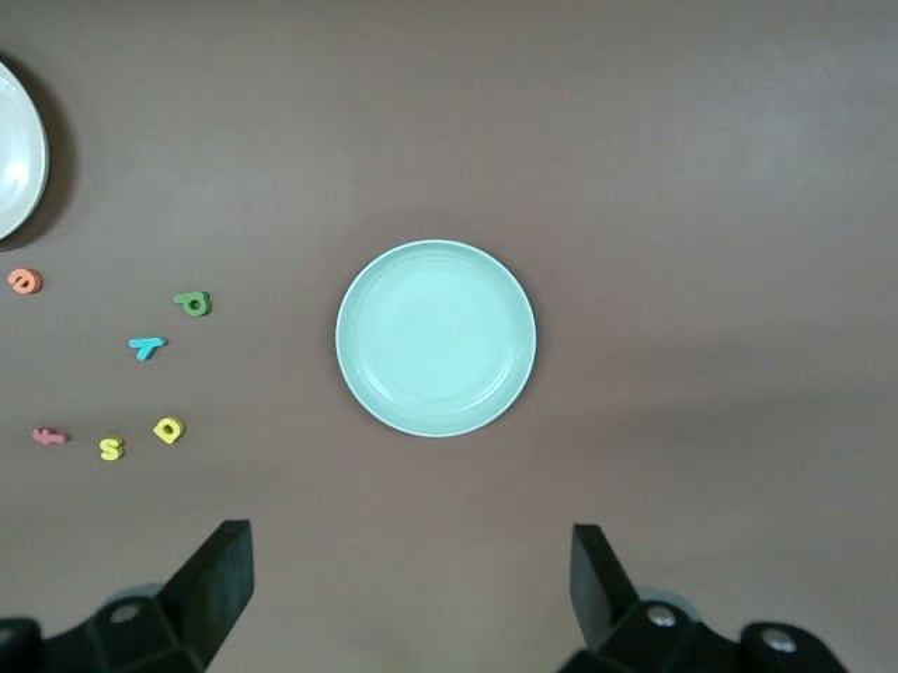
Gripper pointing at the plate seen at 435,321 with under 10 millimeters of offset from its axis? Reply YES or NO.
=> NO
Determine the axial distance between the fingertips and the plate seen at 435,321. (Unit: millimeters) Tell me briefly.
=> Around 398 millimeters to go.
